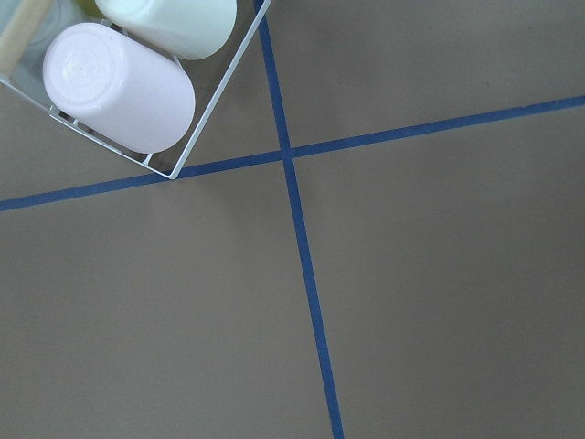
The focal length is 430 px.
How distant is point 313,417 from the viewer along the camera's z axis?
395mm

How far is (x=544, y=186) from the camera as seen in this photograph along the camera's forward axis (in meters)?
0.41

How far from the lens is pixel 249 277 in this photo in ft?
1.32

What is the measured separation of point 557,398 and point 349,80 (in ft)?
1.17

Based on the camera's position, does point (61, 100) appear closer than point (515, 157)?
Yes

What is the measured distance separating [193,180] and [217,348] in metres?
0.16

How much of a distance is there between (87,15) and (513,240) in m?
0.40

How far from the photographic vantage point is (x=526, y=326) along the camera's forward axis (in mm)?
399

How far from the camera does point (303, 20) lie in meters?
0.42

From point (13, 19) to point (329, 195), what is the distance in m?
0.27

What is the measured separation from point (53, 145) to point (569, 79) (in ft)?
1.66

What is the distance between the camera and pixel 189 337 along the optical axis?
400mm

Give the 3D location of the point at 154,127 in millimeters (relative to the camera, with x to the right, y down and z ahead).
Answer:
(-95, -65, 294)

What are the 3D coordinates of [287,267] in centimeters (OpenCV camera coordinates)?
(-0.5, 4.3, 40.3)

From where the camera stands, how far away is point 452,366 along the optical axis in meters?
0.40

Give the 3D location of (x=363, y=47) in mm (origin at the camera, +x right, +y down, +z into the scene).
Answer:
(69, -171, 416)

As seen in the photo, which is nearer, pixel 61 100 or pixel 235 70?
pixel 61 100

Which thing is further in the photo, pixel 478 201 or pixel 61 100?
pixel 478 201

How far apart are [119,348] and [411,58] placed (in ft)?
1.29

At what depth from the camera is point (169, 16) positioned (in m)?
0.27

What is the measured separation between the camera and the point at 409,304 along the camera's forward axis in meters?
0.40
